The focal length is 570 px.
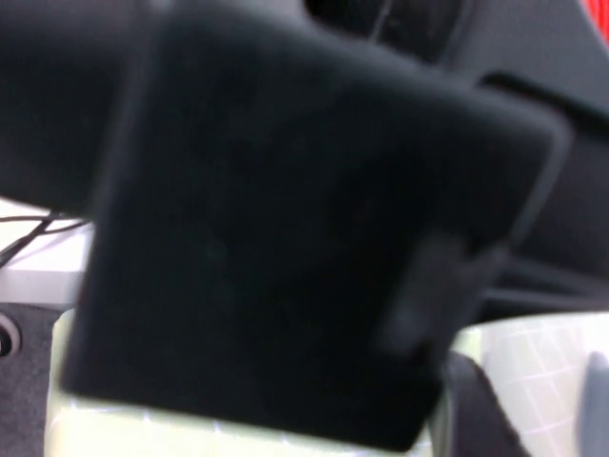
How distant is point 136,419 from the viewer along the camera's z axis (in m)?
0.338

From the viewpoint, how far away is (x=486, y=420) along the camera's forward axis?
8.6cm

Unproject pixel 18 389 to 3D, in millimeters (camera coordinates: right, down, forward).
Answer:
(-541, 301, 1126)

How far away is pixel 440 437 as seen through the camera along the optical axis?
0.086 meters

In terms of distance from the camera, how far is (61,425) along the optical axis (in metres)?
0.326

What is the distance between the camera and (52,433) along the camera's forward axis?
0.320 m

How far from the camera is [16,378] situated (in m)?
1.142

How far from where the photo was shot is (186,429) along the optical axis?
341 millimetres

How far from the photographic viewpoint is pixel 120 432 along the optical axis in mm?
330

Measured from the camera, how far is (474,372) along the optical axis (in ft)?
0.339
